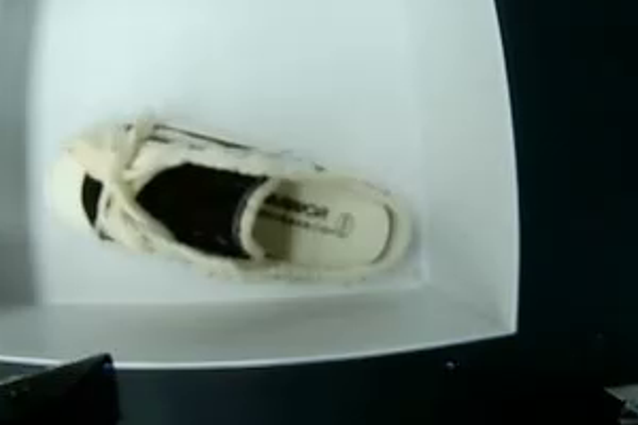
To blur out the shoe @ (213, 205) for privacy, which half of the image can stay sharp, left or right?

right

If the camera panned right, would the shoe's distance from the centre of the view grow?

yes

